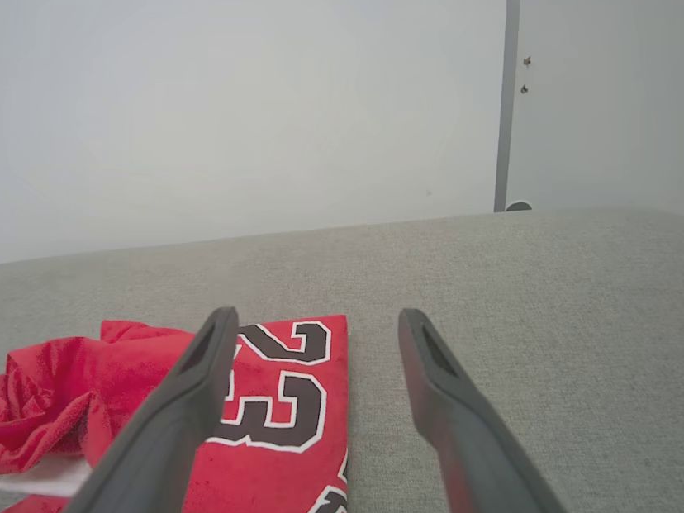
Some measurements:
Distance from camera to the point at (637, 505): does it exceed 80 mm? Yes.
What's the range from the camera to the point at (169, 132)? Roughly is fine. 639 mm.
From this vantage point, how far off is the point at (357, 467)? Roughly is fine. 210 mm.
